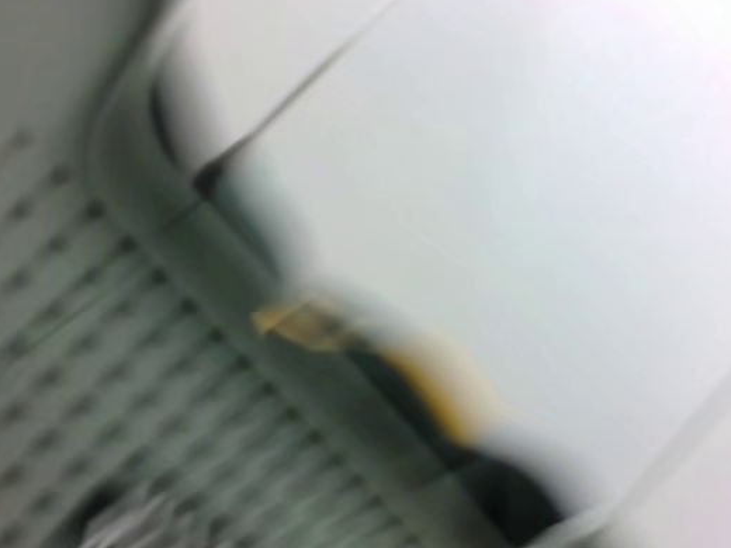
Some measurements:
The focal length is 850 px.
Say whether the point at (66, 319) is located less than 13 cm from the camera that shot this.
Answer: No
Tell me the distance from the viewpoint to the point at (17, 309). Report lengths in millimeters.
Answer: The camera is 183 mm from the point at (17, 309).
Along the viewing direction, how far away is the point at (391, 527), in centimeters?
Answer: Estimated at 24.1 cm.
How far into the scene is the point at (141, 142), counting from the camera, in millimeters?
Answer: Maybe 188 mm.
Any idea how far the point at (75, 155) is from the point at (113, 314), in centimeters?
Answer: Straight line: 3.6 cm.
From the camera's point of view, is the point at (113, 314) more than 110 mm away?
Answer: Yes
